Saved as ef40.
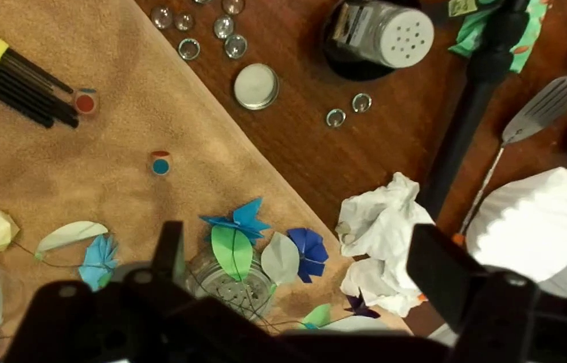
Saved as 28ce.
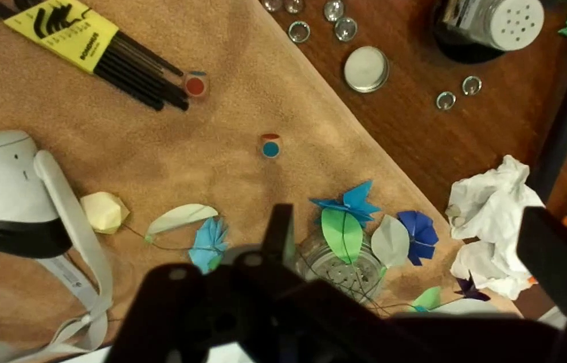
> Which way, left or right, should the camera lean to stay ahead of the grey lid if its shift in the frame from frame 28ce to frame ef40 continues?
left
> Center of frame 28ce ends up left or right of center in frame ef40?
left
